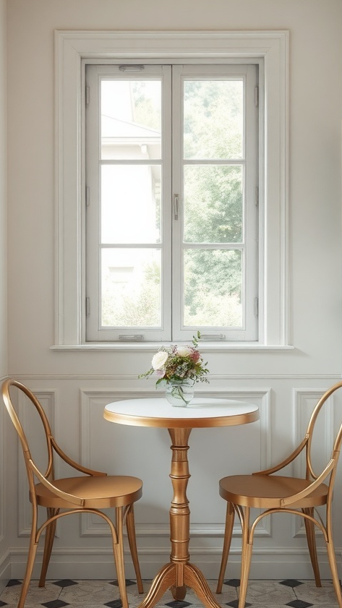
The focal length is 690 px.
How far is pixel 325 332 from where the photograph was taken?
3298 mm

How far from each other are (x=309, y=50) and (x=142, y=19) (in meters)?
0.80

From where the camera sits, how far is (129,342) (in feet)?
11.3

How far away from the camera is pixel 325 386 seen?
330 cm

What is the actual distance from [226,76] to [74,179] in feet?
2.98

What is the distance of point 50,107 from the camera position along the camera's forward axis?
332 cm

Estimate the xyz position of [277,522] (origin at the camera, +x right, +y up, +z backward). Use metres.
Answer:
(0.51, -1.05, -3.29)

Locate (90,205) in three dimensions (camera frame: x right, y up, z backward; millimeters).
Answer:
(-396, 484, -3440)

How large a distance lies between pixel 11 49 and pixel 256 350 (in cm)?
183

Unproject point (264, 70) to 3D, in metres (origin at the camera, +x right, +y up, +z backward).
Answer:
(0.45, 1.12, -3.37)

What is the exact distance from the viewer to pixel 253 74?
343cm

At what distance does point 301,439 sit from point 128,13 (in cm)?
218

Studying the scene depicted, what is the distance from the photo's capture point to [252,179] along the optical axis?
3432 mm

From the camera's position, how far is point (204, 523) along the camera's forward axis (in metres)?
3.29

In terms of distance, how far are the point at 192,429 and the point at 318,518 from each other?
0.74 metres

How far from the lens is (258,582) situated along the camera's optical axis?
3.22m

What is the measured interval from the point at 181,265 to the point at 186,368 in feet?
2.44

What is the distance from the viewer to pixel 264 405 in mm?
3297
